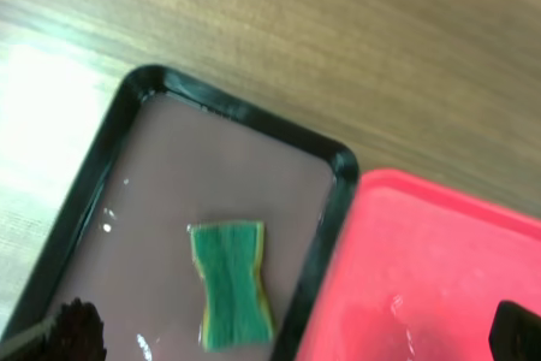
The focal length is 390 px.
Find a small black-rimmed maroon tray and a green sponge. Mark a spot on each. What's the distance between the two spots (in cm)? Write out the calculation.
Small black-rimmed maroon tray: at (153, 159), depth ≈ 30.6 cm
Green sponge: at (232, 283), depth ≈ 28.5 cm
Difference across the image ≈ 11.3 cm
Depth difference = 30.6 − 28.5 = 2.1 cm
Total distance = √(difference across the image² + depth difference²) = √(11.3² + 2.1²) = 11.5 cm
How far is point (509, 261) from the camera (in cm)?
36.2
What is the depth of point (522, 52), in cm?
38.9
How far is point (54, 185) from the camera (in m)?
0.292
